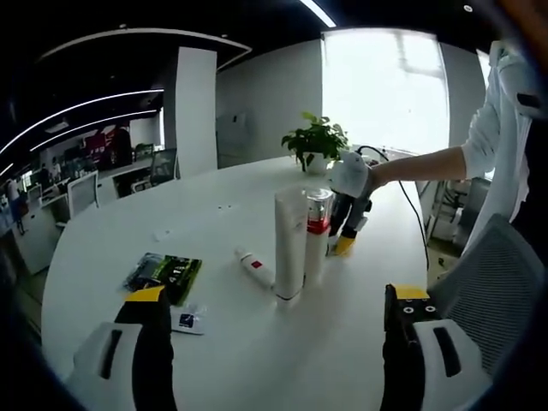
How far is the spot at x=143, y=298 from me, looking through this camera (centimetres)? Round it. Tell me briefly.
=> The spot at x=143, y=298 appears at a camera distance of 7 cm.
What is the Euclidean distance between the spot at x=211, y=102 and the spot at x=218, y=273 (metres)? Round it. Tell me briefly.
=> The distance of the spot at x=211, y=102 from the spot at x=218, y=273 is about 3.07 m.
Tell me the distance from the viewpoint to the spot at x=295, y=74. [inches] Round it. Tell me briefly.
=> The camera is separated from the spot at x=295, y=74 by 90 in.
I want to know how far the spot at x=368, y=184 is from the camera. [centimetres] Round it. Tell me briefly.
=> The spot at x=368, y=184 has a depth from the camera of 30 cm.
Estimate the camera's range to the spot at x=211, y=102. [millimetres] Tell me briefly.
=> The range from the camera to the spot at x=211, y=102 is 2538 mm.
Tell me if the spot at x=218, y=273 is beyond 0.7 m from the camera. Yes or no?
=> no
